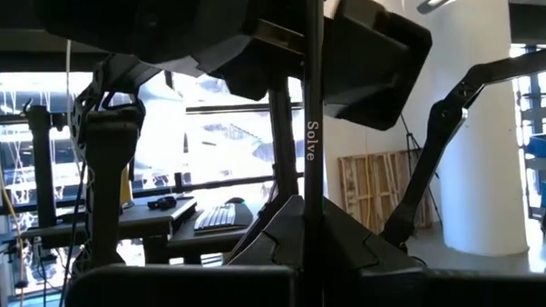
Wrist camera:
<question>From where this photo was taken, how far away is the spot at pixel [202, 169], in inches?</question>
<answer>about 127.5 in</answer>
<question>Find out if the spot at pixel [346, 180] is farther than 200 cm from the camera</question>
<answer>yes</answer>
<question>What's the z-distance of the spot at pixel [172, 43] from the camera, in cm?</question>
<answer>about 12.6 cm</answer>
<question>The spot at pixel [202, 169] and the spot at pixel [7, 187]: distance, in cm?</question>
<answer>about 169.7 cm</answer>
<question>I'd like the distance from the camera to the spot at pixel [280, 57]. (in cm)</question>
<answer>about 15.9 cm</answer>
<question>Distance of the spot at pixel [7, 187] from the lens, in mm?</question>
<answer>about 2603 mm</answer>
